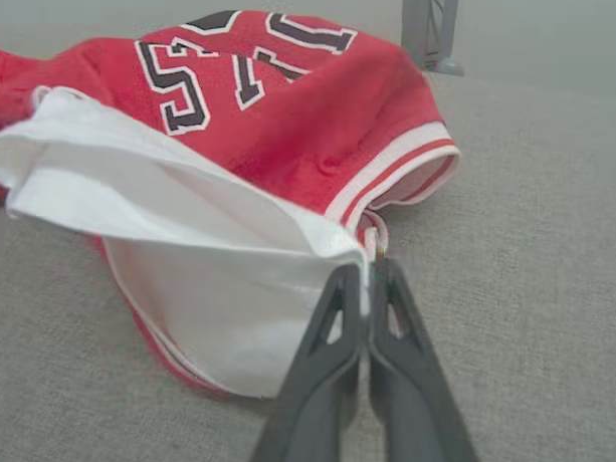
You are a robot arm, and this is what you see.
* **point (552, 337) / the garment at (197, 232) distance (millimetres):** 156
* **depth of the garment at (197, 232) (millimetres):** 127
* **less depth (point (472, 382) vs point (164, 77)):** point (472, 382)
* **lens-to-point (552, 337) distance (millimetres):** 200
* **point (253, 34) z-depth (millimetres):** 228
